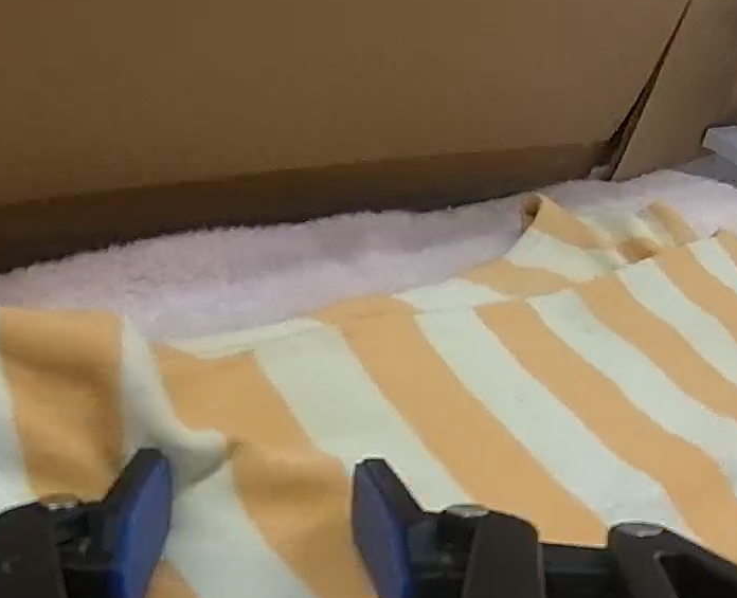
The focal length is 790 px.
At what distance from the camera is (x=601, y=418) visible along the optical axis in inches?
8.28

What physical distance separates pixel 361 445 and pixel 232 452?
30 millimetres

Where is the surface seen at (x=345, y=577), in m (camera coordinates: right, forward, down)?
(-0.003, 0.138, 0.051)

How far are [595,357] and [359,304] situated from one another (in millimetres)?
75

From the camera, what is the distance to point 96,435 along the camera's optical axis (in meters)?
0.148

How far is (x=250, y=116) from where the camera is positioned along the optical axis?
24.9 cm

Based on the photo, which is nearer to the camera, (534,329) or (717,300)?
(534,329)

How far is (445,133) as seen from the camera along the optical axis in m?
0.326

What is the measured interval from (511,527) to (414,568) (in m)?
0.014

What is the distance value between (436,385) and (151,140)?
0.112 metres

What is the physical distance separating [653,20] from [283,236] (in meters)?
0.248

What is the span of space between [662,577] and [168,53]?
0.187m

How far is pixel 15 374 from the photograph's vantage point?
0.146m

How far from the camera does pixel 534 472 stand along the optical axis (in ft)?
0.576

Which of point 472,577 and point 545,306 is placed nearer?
point 472,577

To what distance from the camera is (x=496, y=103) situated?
0.334 m

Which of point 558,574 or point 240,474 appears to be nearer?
point 558,574

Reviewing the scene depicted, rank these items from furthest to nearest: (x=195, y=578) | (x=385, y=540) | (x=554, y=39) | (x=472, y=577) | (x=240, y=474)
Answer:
(x=554, y=39)
(x=240, y=474)
(x=195, y=578)
(x=385, y=540)
(x=472, y=577)

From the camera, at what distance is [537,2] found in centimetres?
30.5

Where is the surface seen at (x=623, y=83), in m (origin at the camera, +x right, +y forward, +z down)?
(0.140, 0.401, -0.115)

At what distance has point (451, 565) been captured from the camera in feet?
0.321

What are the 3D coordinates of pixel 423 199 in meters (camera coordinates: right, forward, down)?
(0.025, 0.349, -0.044)

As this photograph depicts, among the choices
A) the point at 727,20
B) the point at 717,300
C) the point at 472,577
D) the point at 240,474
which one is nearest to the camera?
the point at 472,577
